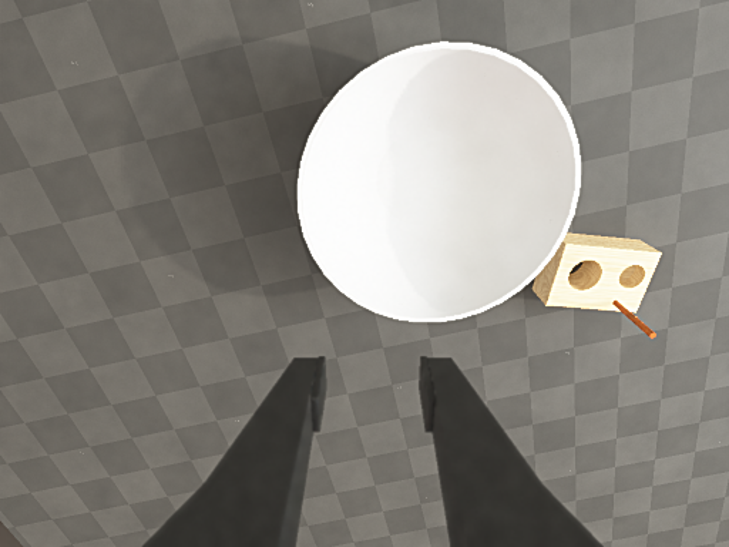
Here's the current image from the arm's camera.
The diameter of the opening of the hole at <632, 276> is 2cm.
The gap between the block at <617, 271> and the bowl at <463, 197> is 3cm.
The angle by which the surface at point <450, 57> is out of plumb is 18°.
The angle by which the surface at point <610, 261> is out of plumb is 90°.
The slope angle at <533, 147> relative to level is 56°.
